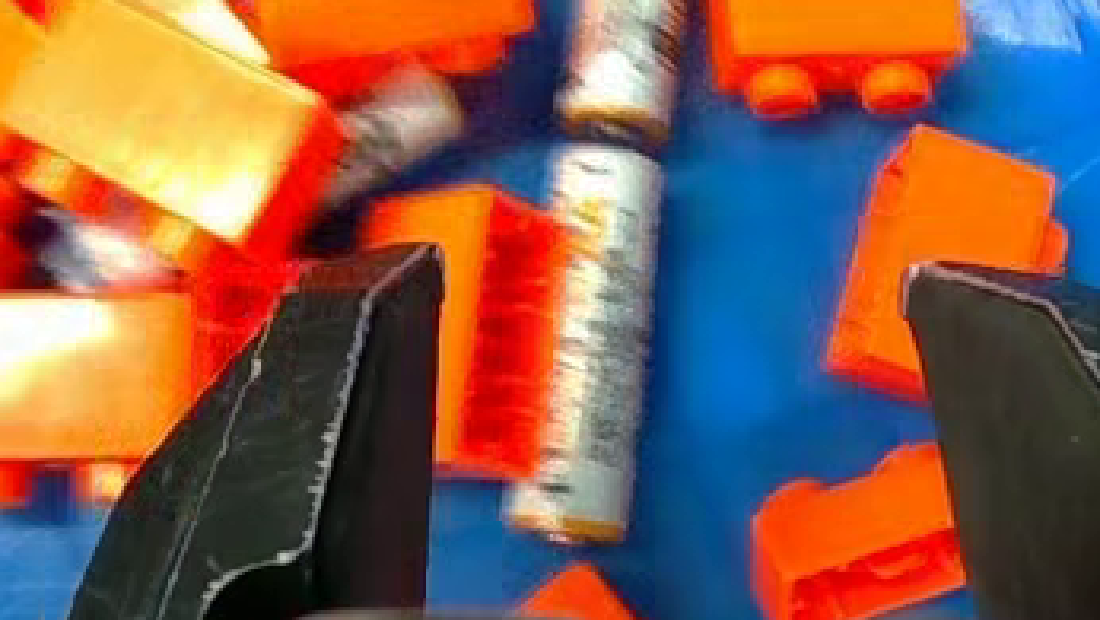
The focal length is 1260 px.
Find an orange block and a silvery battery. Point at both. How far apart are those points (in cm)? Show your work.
Orange block: at (828, 4), depth: about 15.8 cm
Silvery battery: at (608, 186), depth: about 15.1 cm
Offset across the image: about 3.6 cm
Depth offset = 15.8 - 15.1 = 0.7 cm
Straight-line distance = sqrt(offset across the image^2 + depth offset^2) = sqrt(3.6^2 + 0.7^2) = 3.7 cm
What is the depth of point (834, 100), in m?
0.169
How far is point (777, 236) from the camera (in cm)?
16.3
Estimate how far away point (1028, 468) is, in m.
0.086
